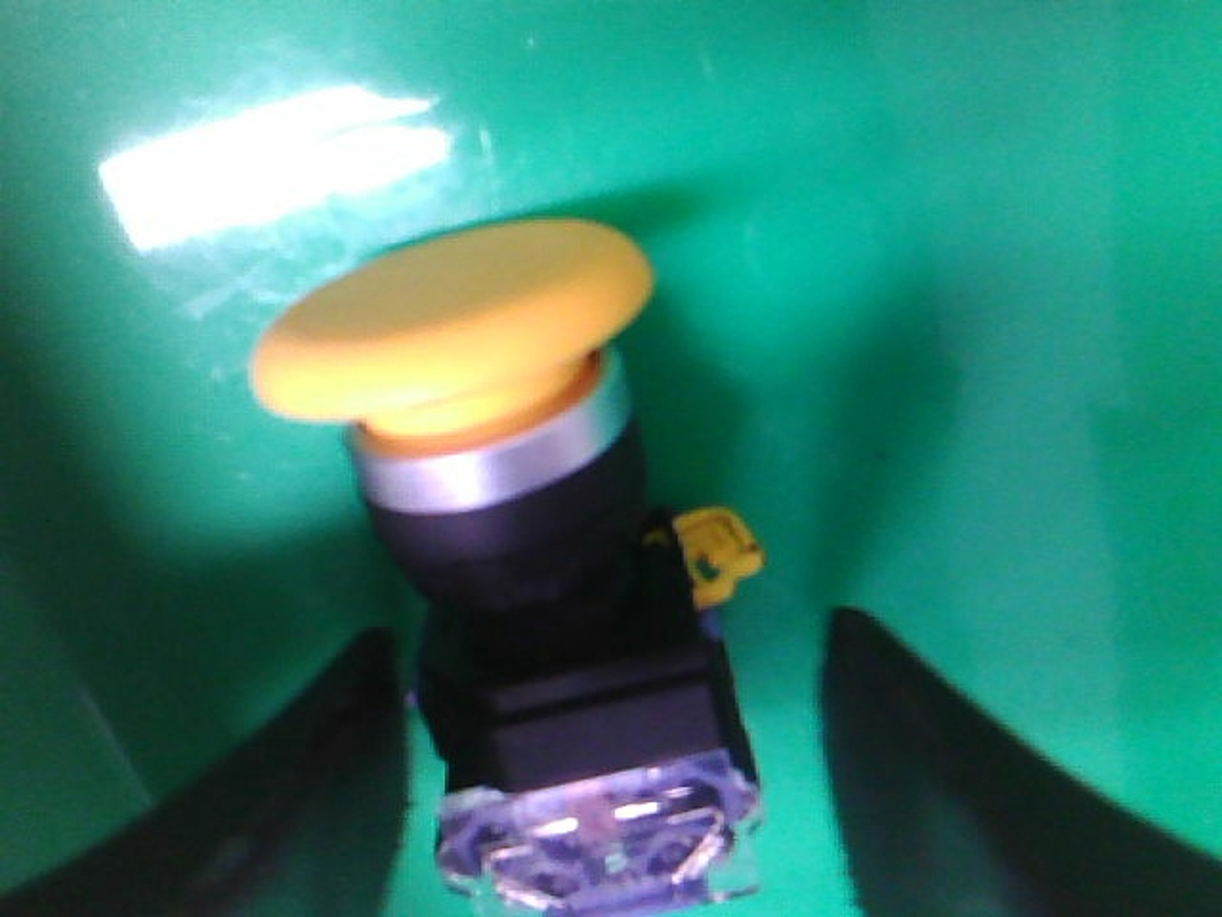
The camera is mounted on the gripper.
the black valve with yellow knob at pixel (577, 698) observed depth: 9.5 cm
